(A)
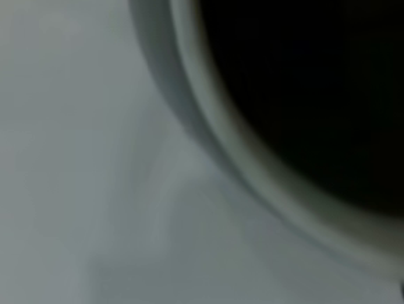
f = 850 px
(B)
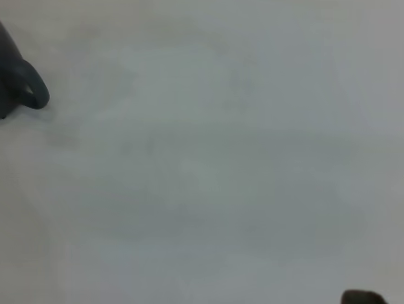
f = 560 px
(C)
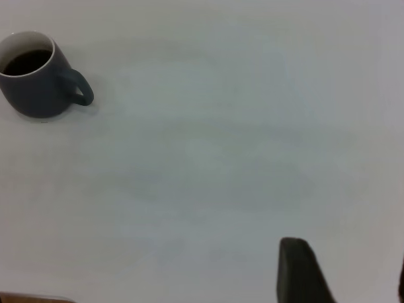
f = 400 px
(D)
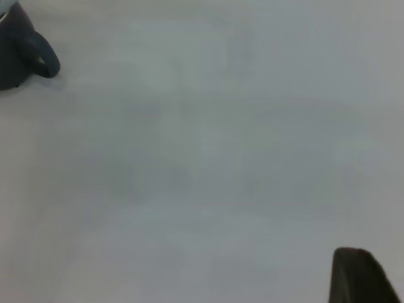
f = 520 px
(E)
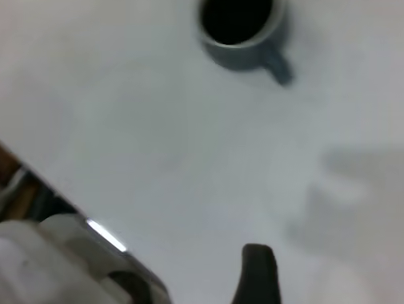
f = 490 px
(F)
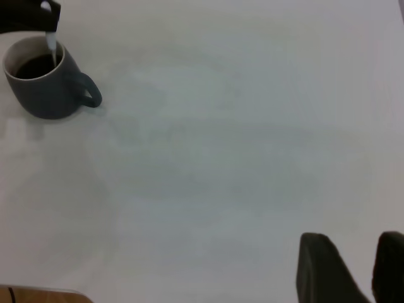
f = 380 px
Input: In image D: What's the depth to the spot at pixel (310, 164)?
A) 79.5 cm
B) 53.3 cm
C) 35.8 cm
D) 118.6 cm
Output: B)
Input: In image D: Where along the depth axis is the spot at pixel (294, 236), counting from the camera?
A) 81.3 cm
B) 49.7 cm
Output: B)
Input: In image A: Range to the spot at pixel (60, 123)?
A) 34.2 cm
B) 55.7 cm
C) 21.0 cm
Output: C)
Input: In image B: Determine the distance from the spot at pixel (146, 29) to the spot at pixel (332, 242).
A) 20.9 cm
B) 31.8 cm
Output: B)
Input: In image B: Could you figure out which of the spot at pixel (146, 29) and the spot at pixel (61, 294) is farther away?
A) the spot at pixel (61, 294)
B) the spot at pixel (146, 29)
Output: B)
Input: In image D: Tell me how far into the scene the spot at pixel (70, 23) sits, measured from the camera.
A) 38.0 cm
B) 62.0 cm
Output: B)
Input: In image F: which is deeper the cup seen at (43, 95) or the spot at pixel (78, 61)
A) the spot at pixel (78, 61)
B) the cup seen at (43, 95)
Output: A)
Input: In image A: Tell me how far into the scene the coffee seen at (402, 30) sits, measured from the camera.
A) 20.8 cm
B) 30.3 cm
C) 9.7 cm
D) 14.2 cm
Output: A)
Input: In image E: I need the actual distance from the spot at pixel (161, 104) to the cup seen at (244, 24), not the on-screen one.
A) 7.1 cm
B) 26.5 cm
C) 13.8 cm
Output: C)
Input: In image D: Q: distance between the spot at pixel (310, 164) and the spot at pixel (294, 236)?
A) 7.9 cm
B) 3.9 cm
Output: A)
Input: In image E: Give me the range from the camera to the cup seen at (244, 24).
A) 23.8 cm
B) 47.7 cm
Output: B)
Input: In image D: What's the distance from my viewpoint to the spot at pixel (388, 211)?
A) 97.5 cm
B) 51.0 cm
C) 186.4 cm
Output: B)
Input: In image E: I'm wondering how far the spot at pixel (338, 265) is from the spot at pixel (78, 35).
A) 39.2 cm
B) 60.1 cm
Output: A)
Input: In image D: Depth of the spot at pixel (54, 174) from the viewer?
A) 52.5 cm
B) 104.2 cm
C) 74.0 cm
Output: A)
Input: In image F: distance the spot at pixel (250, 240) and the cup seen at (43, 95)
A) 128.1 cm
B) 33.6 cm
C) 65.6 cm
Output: B)
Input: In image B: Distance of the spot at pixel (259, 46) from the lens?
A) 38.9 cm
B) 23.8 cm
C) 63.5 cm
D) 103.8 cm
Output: C)
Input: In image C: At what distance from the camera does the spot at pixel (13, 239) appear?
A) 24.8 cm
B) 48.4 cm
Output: B)
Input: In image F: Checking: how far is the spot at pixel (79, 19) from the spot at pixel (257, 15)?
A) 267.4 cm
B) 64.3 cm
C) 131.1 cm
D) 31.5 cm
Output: D)
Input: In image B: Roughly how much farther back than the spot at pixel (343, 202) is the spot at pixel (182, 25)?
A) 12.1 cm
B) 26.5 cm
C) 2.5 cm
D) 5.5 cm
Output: A)
